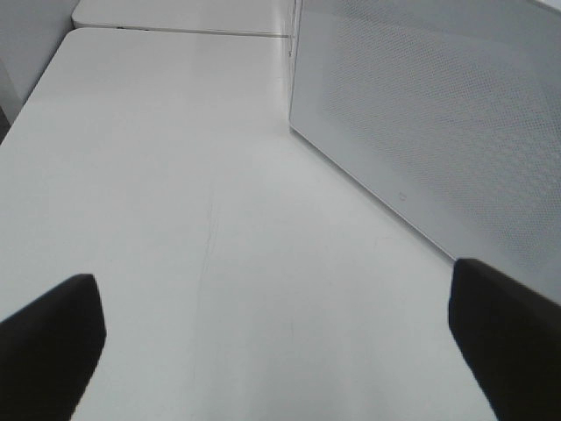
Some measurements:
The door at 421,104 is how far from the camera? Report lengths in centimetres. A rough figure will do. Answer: 38
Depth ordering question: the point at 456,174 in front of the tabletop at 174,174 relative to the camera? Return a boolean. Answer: true
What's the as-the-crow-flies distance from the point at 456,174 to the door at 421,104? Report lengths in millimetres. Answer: 69
